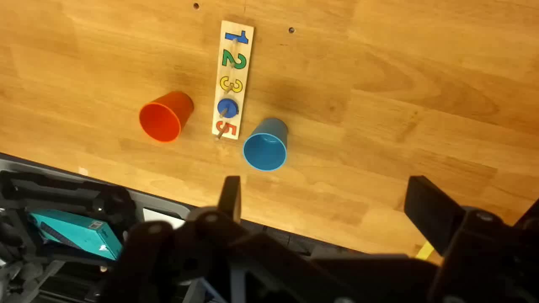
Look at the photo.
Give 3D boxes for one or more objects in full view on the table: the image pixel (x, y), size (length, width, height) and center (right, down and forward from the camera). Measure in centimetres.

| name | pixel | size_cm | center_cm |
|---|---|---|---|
| orange cup | [164, 118] | [8.1, 7.5, 8.4] | [-18.6, -7.2, 57.4] |
| blue cup | [265, 150] | [8.0, 7.7, 8.5] | [-0.1, -1.9, 56.6] |

